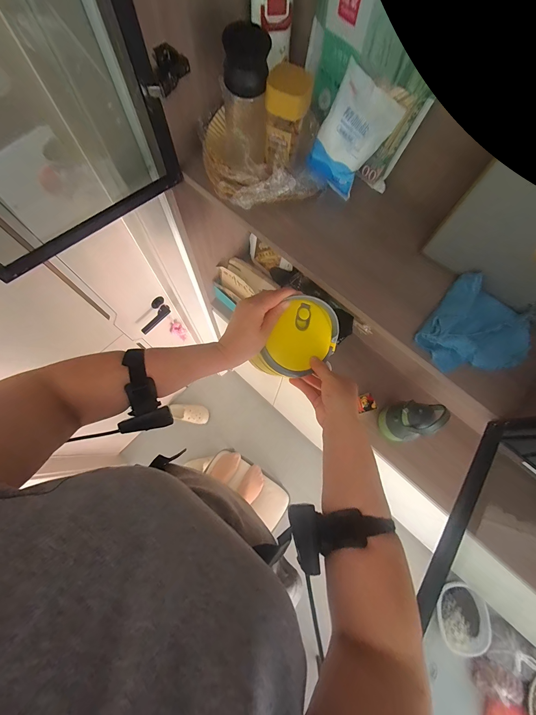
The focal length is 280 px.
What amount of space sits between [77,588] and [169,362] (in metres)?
0.265

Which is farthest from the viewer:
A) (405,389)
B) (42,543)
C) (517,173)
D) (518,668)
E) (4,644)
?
(518,668)

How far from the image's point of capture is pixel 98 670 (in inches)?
5.69

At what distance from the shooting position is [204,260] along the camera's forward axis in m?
0.859

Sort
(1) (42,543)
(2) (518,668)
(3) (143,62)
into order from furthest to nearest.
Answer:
(2) (518,668), (3) (143,62), (1) (42,543)

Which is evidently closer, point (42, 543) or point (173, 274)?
point (42, 543)

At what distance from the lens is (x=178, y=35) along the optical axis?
416 millimetres

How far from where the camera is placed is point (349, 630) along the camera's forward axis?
28.8 cm

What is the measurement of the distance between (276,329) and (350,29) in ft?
1.491

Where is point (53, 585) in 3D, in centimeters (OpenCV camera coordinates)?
(-11.9, 12.6, 15.7)

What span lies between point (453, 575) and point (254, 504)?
45.98 inches

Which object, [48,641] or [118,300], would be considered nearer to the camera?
[48,641]

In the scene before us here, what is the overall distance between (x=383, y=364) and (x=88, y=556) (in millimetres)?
1146

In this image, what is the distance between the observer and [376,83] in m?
0.431

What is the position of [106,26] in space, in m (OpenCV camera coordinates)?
(-0.214, -0.438, 0.374)

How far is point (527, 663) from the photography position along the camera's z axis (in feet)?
4.421

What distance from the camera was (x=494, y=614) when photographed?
1.483 metres

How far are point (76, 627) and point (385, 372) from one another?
1148mm

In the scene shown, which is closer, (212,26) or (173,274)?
(212,26)

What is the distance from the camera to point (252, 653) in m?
0.182

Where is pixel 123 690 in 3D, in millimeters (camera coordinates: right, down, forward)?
(-72, 167, 141)

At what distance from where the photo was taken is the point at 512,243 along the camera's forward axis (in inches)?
22.24

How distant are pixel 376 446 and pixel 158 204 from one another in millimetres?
882
